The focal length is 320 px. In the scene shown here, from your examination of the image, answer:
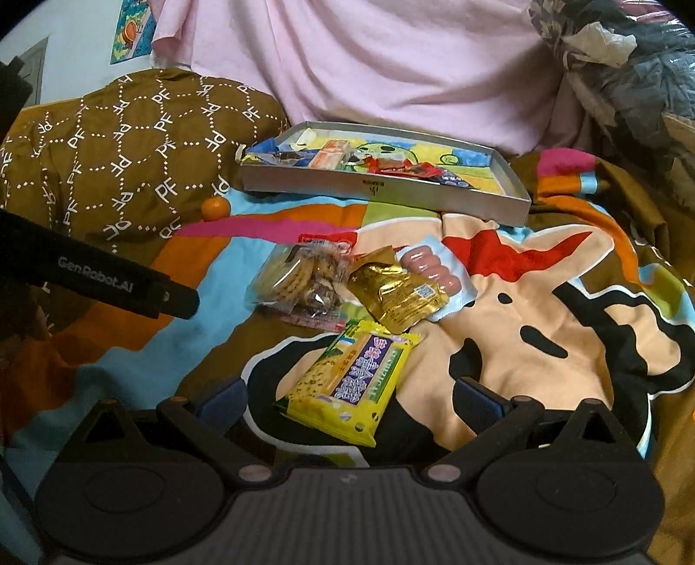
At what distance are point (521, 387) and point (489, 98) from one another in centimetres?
58.0

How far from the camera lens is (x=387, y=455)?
0.154 meters

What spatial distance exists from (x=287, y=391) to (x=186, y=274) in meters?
0.169

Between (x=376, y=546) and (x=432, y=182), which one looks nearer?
(x=376, y=546)

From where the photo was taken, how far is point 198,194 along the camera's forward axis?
36.0 centimetres

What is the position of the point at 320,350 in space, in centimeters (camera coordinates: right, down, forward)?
(-2.1, 3.3, 22.2)

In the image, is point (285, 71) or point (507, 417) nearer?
point (507, 417)

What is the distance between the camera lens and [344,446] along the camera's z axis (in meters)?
0.156

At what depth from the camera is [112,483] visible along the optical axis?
4.2 centimetres

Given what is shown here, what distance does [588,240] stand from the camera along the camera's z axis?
261mm

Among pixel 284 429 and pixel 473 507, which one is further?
pixel 284 429

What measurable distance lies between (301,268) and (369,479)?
21.4 centimetres

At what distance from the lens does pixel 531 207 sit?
0.354 m

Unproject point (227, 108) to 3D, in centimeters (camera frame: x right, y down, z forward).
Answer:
(-18.8, -29.8, 40.2)

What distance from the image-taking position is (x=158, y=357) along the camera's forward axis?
0.624 ft

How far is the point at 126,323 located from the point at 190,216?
18.0 cm

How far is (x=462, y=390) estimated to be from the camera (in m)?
0.117

